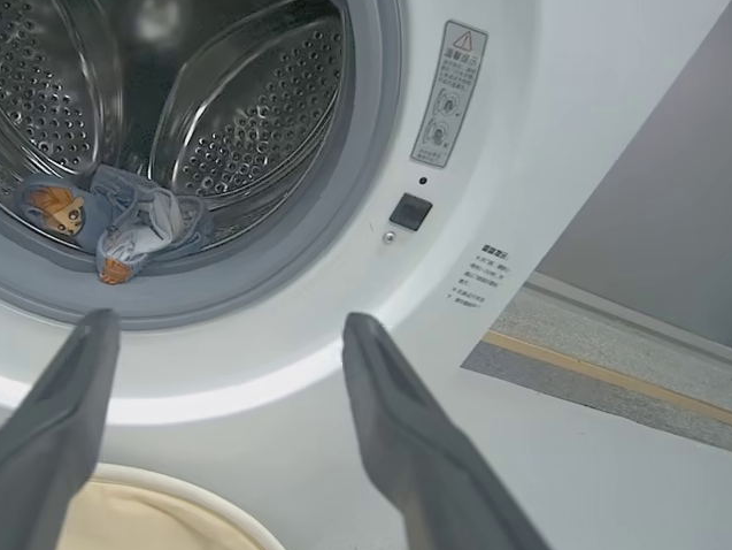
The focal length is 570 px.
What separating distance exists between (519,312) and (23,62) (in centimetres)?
109.4

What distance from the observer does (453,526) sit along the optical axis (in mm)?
70

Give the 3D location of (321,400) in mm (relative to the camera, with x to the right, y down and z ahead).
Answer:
(-35, 97, 442)

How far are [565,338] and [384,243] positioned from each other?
1025mm

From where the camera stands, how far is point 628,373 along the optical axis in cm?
132.0

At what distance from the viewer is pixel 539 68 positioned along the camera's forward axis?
340 millimetres

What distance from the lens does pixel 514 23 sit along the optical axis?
1.085 feet

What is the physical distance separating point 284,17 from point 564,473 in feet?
3.087

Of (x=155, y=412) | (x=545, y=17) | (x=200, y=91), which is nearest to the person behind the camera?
(x=545, y=17)

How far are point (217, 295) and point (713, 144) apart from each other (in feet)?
4.071

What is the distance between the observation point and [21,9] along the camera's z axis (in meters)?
0.523

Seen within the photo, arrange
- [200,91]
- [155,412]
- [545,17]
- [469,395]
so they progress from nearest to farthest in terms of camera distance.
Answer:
[545,17], [155,412], [200,91], [469,395]

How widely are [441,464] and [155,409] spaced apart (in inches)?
15.56

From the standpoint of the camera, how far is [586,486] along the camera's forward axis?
3.719 ft

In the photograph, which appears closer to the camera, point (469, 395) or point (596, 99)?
point (596, 99)

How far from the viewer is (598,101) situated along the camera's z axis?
1.183 ft

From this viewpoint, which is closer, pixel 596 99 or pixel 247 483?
pixel 596 99

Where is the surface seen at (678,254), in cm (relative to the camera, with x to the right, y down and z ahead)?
(69.9, -4.7, 144.4)

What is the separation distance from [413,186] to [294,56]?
332 millimetres

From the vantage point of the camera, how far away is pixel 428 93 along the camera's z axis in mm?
349

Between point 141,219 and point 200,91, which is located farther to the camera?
point 200,91

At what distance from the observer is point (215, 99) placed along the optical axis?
637 millimetres

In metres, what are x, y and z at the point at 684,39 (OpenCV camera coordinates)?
(0.176, -0.133, 0.351)
